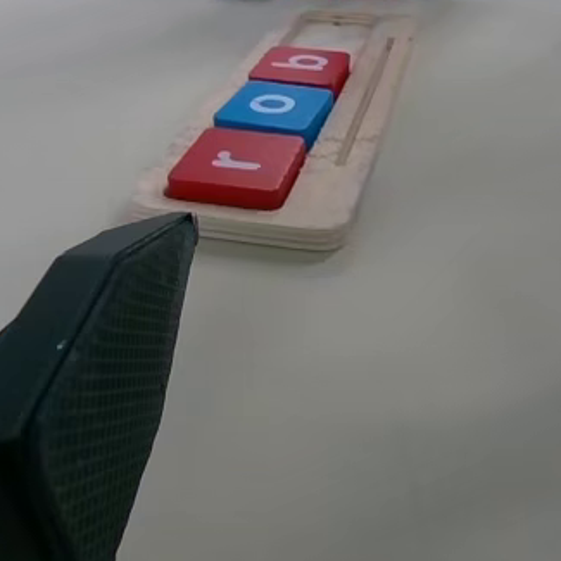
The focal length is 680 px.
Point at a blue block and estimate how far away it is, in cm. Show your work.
Location: (263, 107)
Opposite edges: (231, 99), (325, 120)
Span in pixels = √((325 − 231)² + (120 − 99)²) = 96 px
True span ≈ 3.1 cm
Distance = focal length × true span / span in pixels = 680 × 3.1 / 96 = 22.0 cm
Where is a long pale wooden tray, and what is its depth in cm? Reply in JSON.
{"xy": [316, 216], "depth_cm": 17.1}
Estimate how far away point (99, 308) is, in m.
0.068
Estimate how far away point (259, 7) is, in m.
0.327
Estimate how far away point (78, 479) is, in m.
0.063
